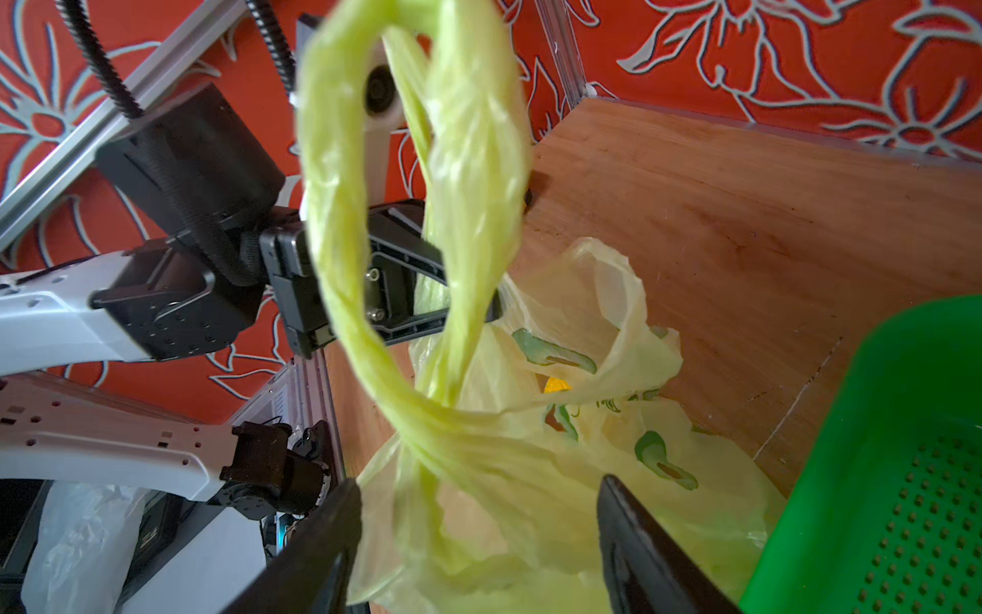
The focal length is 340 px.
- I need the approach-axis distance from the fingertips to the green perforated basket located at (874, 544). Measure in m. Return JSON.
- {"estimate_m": 0.077}
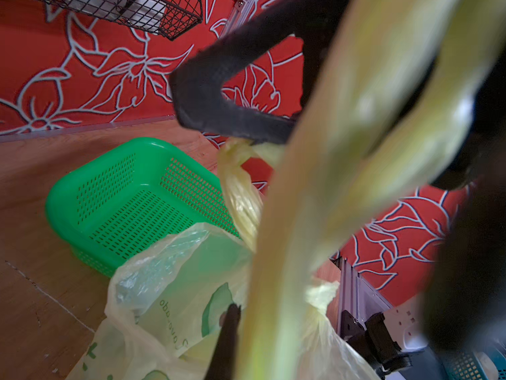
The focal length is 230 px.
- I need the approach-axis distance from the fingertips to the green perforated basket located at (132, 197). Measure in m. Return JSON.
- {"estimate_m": 0.324}
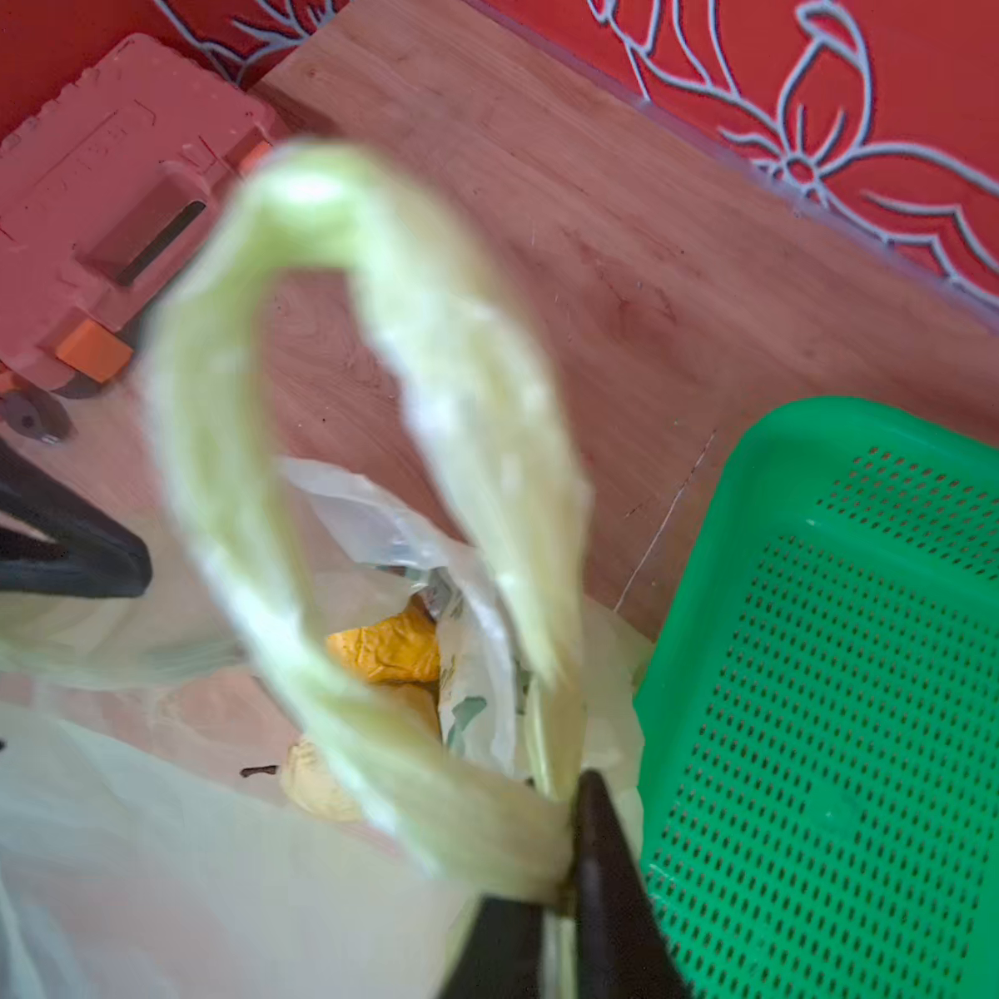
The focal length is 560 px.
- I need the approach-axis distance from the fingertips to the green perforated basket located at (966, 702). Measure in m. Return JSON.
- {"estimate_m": 0.190}
